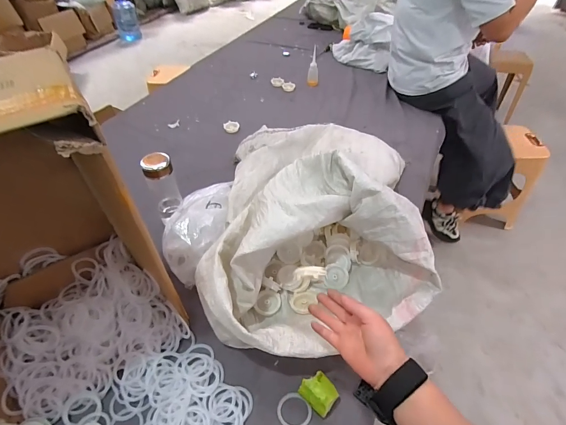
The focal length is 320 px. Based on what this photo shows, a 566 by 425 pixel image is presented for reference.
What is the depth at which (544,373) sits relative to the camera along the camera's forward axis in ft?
4.491

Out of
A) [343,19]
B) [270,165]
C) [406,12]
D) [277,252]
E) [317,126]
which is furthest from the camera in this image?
[343,19]

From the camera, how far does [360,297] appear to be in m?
0.682

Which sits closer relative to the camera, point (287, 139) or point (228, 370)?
point (228, 370)

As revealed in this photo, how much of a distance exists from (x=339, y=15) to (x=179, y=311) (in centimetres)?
211.4

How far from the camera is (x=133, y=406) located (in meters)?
0.553

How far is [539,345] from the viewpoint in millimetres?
1413

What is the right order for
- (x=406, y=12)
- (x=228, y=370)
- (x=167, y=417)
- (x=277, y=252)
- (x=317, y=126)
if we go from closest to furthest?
(x=167, y=417), (x=228, y=370), (x=277, y=252), (x=317, y=126), (x=406, y=12)

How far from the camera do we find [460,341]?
128.5 cm

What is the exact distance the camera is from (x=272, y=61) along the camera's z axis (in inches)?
67.04

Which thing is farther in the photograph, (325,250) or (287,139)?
(287,139)

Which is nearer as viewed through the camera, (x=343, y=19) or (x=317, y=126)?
(x=317, y=126)

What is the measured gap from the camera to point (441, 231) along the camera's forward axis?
5.451 feet

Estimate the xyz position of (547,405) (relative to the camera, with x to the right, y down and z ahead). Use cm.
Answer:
(98.6, 72.1, 118.4)

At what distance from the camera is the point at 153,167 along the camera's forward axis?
749mm

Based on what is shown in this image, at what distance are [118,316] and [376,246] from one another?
576 mm

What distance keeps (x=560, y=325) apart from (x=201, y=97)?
73.63 inches

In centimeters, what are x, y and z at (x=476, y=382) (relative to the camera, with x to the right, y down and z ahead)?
(74.9, 65.7, 122.6)

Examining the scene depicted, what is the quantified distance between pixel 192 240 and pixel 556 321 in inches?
64.60

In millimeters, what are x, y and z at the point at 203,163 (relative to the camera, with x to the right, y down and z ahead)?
(-272, -166, 1086)

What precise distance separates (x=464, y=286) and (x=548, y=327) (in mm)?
352

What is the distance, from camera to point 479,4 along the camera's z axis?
101.4 centimetres

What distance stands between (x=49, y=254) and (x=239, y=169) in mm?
468
